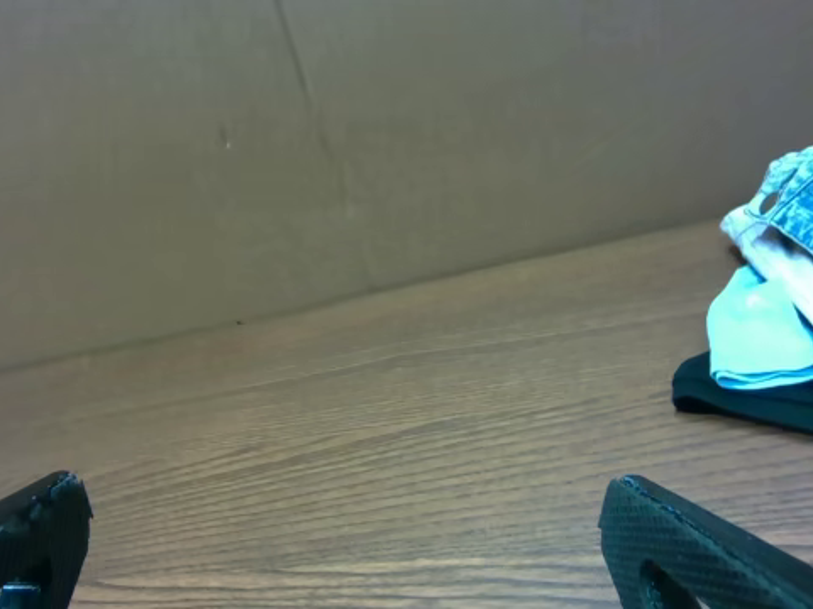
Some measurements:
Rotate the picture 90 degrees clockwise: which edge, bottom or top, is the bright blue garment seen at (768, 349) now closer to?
bottom
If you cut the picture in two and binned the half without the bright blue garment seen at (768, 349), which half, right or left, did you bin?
left
